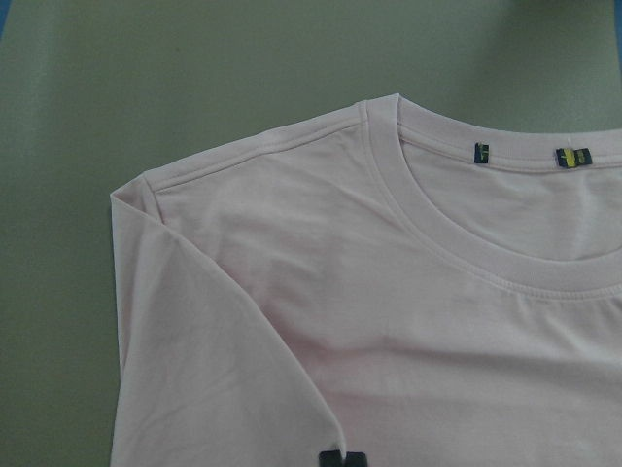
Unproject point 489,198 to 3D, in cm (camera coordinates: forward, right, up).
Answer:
(25.5, 10.0, 2.1)

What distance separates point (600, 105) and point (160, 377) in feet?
0.966

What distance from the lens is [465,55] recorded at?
0.920 ft

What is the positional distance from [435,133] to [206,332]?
17.1cm

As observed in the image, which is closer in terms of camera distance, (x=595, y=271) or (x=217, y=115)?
(x=595, y=271)

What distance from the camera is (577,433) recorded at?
22.3 centimetres

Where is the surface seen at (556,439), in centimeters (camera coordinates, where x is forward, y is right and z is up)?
(22.2, 12.1, -10.0)

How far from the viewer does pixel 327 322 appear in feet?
0.781

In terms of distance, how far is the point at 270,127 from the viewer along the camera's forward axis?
0.271 m

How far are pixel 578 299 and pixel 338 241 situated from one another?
0.430 ft

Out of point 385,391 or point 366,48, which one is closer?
point 385,391

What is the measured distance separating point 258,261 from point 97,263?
89 mm

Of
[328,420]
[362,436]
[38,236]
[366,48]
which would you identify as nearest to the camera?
[328,420]

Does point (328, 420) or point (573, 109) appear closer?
point (328, 420)

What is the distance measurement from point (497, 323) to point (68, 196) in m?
0.249

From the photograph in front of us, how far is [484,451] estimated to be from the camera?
0.220 metres

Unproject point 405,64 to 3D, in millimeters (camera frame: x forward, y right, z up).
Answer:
(280, 58, 106)

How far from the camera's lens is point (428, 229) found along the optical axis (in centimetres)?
25.1

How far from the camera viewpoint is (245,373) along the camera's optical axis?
0.728 ft

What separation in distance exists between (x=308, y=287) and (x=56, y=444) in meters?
0.149

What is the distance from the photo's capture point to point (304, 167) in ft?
0.858

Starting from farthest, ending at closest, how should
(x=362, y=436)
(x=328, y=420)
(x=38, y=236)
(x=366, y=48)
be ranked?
(x=366, y=48)
(x=38, y=236)
(x=362, y=436)
(x=328, y=420)

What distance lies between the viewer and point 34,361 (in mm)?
237
